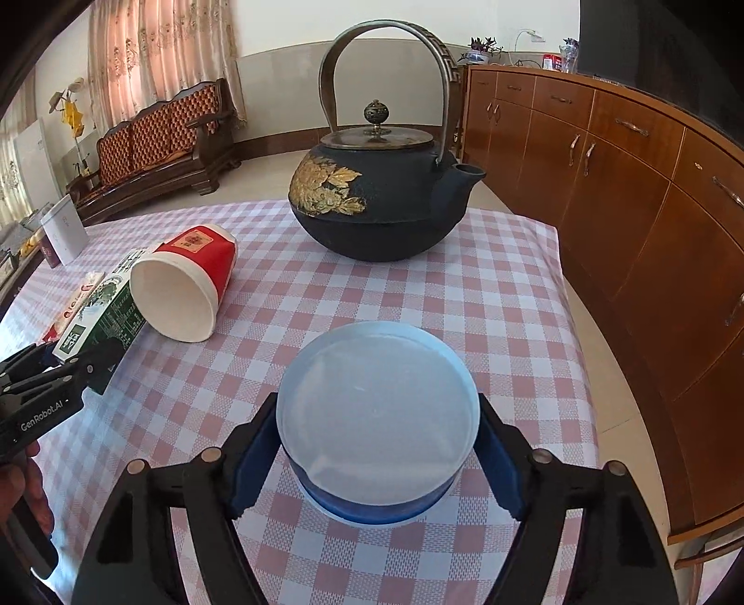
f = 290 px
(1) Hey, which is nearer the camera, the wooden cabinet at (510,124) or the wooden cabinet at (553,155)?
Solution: the wooden cabinet at (553,155)
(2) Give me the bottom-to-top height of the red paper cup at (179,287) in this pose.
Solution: 6.4 centimeters
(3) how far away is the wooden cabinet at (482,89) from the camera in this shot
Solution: 117.8 centimeters
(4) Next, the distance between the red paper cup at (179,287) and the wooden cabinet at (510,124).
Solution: 152.3 centimeters
